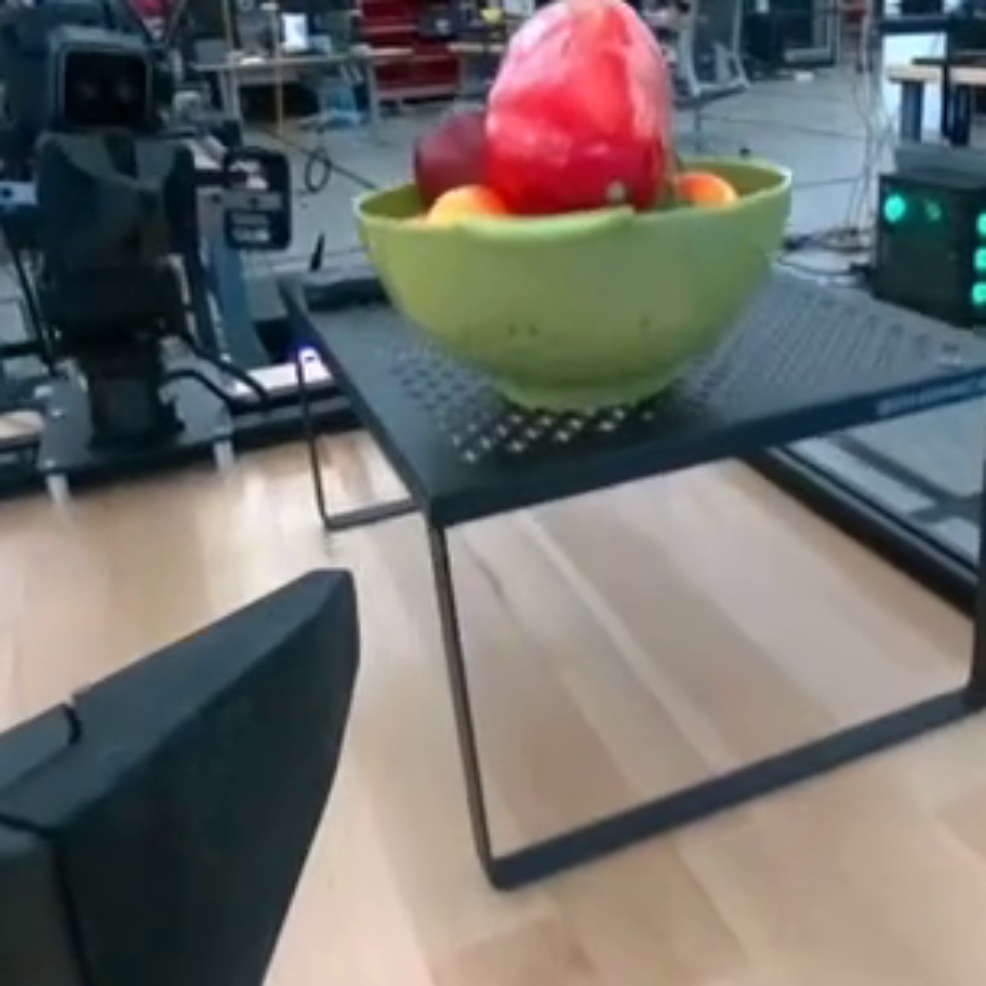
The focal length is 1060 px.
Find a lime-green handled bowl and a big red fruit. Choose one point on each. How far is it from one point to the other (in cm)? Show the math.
Lime-green handled bowl: at (578, 303), depth: about 30.9 cm
Big red fruit: at (585, 95), depth: about 30.8 cm
Difference in the image plane: about 6.1 cm
Depth difference = 30.9 - 30.8 = 0.1 cm
Straight-line distance = sqrt(difference in the image plane^2 + depth difference^2) = sqrt(6.1^2 + 0.1^2) = 6.1 cm
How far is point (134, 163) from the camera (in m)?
0.54
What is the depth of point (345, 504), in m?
0.66
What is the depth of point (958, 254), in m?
3.54
